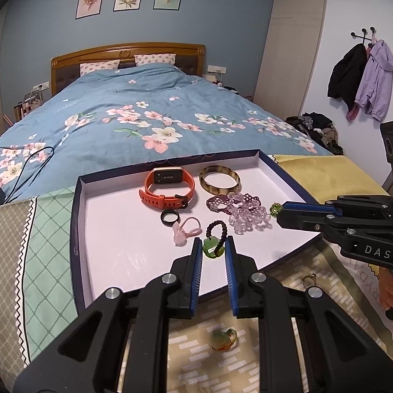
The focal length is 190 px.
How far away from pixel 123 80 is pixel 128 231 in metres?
1.648

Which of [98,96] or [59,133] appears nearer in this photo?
[59,133]

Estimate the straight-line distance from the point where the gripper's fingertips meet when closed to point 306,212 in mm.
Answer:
85

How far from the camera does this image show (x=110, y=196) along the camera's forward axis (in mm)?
235

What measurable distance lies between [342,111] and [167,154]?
1.702 metres

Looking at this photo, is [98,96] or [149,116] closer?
[149,116]

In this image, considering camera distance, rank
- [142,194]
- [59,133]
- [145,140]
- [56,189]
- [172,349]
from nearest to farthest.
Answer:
[172,349] < [142,194] < [56,189] < [145,140] < [59,133]

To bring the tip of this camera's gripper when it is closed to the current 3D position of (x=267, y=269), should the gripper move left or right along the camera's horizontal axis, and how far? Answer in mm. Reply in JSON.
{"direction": "right", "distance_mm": 57}

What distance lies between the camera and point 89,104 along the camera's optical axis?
0.677 m

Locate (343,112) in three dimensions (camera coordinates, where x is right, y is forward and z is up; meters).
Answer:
(1.314, 1.168, 0.771)

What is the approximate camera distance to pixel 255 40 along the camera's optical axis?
5.661 ft

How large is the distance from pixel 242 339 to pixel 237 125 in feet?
2.513

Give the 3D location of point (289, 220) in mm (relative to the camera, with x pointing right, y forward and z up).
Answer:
(81, 148, -22)

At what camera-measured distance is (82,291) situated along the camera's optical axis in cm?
12.1

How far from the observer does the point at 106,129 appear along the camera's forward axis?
477 millimetres

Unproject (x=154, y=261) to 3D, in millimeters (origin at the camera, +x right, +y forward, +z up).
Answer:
(-43, 176, -64)

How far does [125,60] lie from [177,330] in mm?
2177

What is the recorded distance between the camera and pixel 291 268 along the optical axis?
17.9 cm

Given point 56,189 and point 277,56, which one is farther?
point 277,56

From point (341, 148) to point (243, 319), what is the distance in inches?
70.07

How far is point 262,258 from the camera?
18.7 cm

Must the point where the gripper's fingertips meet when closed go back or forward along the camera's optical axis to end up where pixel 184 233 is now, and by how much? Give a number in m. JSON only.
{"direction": "forward", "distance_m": 0.068}

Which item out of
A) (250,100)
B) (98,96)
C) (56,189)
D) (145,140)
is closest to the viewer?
(56,189)

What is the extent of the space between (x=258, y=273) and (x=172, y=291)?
40mm

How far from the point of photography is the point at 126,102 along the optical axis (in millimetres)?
721

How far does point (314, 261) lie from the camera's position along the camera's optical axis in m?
0.184

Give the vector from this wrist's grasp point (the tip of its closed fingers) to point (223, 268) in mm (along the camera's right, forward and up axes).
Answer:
(15, 46, -39)
